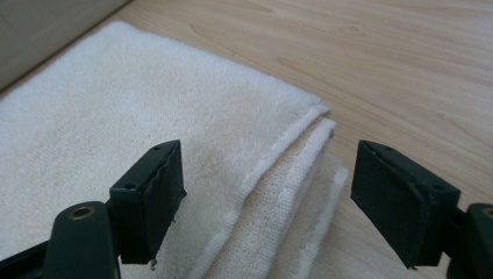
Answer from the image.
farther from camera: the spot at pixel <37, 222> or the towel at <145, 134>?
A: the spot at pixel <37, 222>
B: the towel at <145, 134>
B
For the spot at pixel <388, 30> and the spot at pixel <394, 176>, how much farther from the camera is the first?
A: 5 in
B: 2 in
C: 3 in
A
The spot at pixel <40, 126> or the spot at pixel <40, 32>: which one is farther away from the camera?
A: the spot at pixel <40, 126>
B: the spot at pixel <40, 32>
B
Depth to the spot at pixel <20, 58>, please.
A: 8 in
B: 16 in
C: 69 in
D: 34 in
A
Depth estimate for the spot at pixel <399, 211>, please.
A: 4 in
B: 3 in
B
